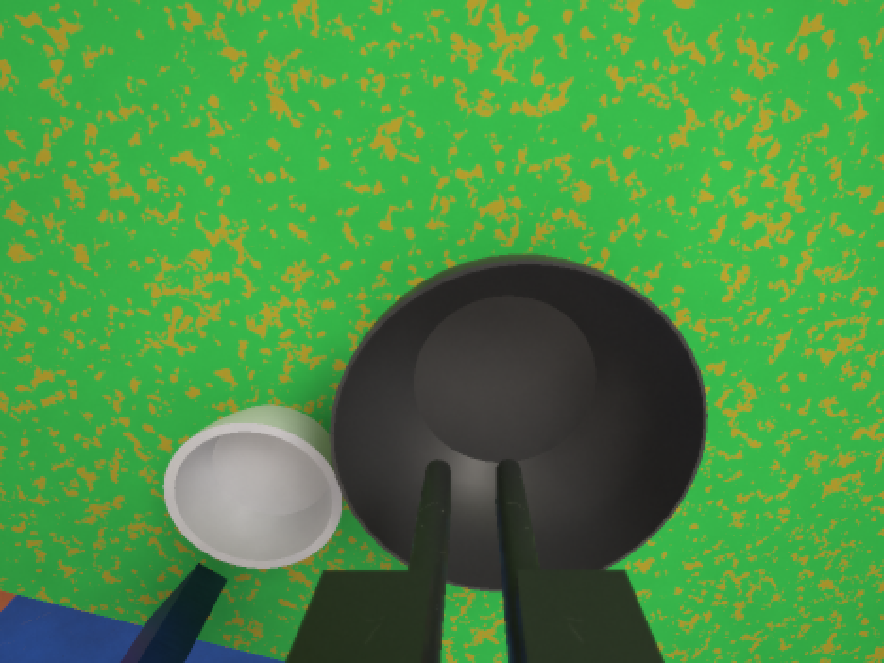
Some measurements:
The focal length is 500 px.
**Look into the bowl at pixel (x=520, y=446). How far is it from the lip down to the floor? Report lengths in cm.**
4.2

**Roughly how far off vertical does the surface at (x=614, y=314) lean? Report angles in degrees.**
34

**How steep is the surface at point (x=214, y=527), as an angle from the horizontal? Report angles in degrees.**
79

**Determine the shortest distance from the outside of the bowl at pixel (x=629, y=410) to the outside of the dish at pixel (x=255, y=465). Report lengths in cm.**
1.4

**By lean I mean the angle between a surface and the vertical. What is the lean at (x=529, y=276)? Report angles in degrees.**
39

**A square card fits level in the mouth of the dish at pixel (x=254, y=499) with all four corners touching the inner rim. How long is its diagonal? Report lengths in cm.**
5.5

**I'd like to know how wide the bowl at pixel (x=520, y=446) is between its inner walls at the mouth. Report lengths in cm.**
10.9

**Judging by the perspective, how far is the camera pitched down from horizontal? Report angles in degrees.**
71

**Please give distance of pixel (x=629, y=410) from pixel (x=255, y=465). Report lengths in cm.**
14.5

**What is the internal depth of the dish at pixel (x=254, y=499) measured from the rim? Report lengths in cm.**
2.0

